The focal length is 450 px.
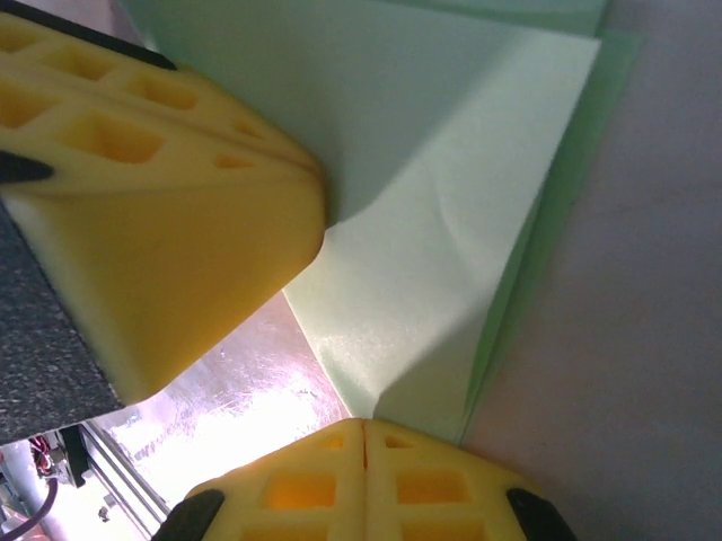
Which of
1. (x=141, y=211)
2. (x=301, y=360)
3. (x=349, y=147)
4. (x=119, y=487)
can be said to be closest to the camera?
(x=141, y=211)

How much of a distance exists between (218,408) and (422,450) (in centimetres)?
8.2

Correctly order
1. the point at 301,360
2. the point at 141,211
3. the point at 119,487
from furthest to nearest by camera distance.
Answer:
the point at 119,487 > the point at 301,360 > the point at 141,211

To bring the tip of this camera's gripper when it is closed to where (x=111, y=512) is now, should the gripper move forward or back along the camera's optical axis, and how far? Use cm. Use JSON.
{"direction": "forward", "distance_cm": 17.9}

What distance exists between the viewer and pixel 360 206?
0.074 metres

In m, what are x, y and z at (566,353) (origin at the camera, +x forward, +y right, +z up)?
(0.060, 0.028, -0.011)

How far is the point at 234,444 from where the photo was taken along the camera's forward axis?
5.41 inches

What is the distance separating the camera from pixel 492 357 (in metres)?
0.068

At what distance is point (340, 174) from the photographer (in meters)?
0.075

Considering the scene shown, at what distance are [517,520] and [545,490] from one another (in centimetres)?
1.6

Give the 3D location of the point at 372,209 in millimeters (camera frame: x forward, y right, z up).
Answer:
(73, 2, 11)

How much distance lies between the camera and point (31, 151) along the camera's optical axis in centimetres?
4.7

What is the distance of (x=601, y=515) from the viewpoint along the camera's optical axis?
0.213 ft

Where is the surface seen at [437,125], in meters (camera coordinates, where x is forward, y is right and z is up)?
(0.061, 0.010, 0.021)

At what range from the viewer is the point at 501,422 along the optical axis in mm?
71

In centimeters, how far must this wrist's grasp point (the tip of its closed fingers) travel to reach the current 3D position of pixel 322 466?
2.4

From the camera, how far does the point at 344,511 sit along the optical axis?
2.32 inches

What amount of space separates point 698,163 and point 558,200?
1.4 cm

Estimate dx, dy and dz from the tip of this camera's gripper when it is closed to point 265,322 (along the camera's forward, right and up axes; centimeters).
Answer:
(1.1, -2.3, 2.4)

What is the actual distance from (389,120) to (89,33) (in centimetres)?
5.6

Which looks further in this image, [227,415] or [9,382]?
[227,415]

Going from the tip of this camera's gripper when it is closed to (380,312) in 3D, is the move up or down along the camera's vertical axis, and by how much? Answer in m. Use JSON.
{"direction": "up", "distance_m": 0.029}

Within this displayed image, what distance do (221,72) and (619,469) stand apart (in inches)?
3.66

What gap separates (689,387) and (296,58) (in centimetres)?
7.2

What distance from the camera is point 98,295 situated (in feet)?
0.162

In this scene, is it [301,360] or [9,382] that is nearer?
[9,382]
